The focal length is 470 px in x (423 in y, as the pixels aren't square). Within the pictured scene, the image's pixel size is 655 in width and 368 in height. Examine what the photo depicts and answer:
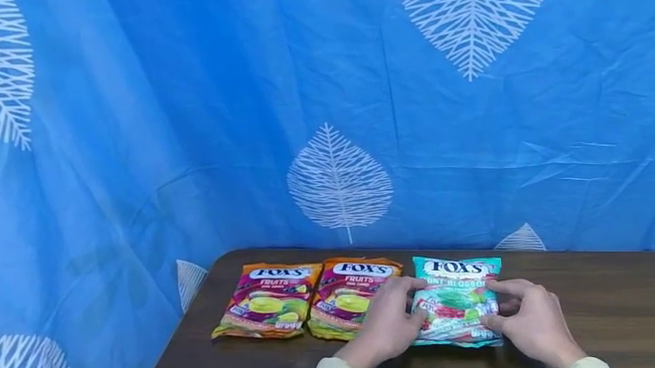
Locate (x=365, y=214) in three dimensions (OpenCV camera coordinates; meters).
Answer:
(0.063, 0.055, 0.766)

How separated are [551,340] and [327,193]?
0.399 metres

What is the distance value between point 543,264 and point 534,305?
24.3 centimetres

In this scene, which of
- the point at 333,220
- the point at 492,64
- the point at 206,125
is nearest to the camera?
the point at 492,64

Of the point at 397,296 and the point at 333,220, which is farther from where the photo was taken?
the point at 333,220

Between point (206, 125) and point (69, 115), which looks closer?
point (69, 115)

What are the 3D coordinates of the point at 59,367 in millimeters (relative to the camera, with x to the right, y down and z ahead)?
(-277, 216, 546)

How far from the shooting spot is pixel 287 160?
0.715m

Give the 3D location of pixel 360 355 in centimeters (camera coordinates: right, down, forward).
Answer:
(3.6, 20.9, 51.3)

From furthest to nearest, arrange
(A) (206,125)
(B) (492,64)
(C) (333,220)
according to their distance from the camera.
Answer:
(C) (333,220) > (A) (206,125) > (B) (492,64)

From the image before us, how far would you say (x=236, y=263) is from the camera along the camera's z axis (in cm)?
83.4

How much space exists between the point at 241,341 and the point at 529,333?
40.5 centimetres

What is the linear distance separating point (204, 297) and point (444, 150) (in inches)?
18.17

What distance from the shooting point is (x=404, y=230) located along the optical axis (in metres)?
0.786

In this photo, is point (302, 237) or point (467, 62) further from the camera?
point (302, 237)

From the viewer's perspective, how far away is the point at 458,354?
0.620 m

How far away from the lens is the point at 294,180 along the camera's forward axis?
2.418 ft

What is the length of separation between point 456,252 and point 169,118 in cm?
51.9

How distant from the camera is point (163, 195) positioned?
73.2cm

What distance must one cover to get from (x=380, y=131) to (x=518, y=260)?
0.352 m

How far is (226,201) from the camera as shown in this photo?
0.797 metres

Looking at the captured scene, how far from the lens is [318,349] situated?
67.2cm

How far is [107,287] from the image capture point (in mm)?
617
